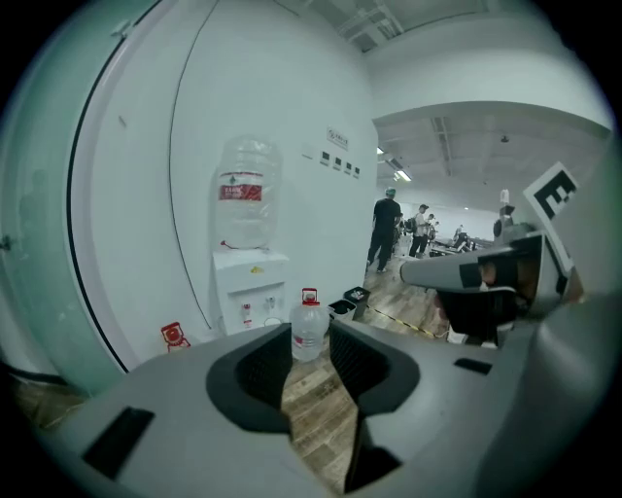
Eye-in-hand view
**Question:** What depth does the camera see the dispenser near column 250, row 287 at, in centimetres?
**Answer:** Somewhere near 52.0 centimetres.

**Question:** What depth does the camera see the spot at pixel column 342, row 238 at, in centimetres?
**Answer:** Somewhere near 124.5 centimetres.

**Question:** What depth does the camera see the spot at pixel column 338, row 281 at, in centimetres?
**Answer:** Somewhere near 134.8 centimetres.

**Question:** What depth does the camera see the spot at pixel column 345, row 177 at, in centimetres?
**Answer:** Somewhere near 110.9 centimetres.

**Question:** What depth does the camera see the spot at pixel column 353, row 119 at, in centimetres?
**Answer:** Somewhere near 101.7 centimetres.

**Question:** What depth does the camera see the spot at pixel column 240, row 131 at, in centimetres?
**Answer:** Somewhere near 56.0 centimetres.

